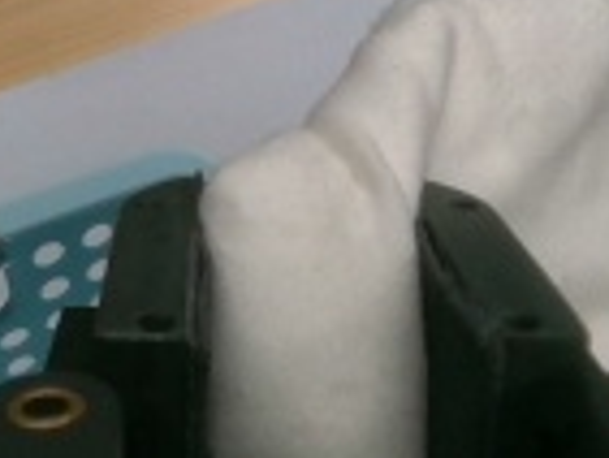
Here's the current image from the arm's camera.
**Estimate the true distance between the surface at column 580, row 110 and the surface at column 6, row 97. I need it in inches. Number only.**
12.2

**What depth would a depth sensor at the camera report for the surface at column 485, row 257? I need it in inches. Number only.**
3.5

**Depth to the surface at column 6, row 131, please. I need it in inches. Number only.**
14.7

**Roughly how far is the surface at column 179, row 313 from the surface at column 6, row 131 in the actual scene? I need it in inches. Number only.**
12.5

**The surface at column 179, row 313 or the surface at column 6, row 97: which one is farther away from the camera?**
surface at column 6, row 97

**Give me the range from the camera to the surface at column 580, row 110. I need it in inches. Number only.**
4.7

